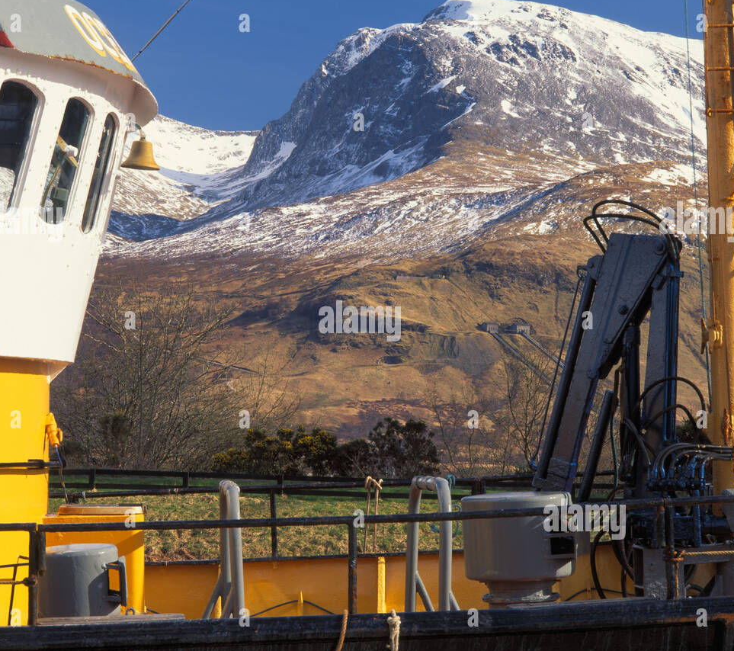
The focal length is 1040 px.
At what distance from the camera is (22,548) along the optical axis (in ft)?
20.1

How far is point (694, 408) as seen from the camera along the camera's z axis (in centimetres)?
7996

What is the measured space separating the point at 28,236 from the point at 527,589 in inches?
143

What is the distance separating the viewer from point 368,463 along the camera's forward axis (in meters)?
31.2

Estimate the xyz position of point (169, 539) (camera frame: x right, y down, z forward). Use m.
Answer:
(-3.65, 3.95, 19.16)

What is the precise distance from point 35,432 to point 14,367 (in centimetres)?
44

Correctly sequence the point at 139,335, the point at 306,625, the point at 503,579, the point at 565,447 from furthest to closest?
the point at 139,335, the point at 565,447, the point at 503,579, the point at 306,625

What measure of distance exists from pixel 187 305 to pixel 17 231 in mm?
23861

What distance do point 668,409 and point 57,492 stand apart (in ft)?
50.6

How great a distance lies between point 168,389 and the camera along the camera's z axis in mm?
27099

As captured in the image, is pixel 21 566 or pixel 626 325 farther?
pixel 626 325

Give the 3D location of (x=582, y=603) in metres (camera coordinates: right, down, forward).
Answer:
(1.13, 1.46, 5.46)

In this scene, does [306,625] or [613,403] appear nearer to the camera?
[306,625]

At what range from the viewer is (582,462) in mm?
32685

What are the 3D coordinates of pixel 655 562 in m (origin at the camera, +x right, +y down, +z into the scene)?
(1.63, 1.34, 5.88)

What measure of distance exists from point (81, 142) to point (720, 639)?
4.58 m

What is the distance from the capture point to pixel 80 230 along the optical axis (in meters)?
6.45

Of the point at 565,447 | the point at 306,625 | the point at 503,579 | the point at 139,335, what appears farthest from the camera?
the point at 139,335

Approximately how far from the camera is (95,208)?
6603mm

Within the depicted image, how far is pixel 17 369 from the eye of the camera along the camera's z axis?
243 inches

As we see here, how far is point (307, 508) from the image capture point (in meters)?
22.7

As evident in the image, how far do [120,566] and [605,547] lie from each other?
379 cm

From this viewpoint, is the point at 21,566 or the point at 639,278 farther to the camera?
the point at 639,278
